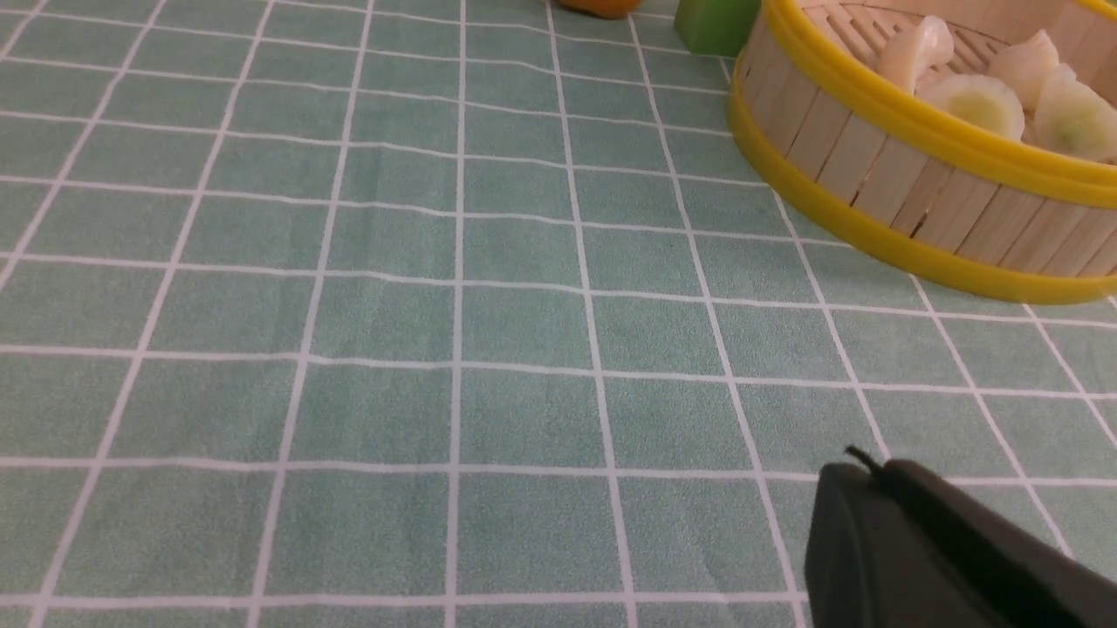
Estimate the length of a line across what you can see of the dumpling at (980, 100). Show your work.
True span: about 4.0 cm
Opposite edges: (938, 80), (1023, 120)
Span in pixels = sqrt((1023 - 938)^2 + (120 - 80)^2) = 94 px
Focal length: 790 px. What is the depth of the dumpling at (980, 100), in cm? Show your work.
Distance from the camera = focal length * true span / span in pixels = 790 * 4.0 / 94 = 33.6 cm
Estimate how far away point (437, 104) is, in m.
0.360
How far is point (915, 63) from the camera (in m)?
0.375
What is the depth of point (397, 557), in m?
0.211
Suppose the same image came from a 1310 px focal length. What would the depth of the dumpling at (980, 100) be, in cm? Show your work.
Distance from the camera = focal length * true span / span in pixels = 1310 * 4.0 / 94 = 55.7 cm
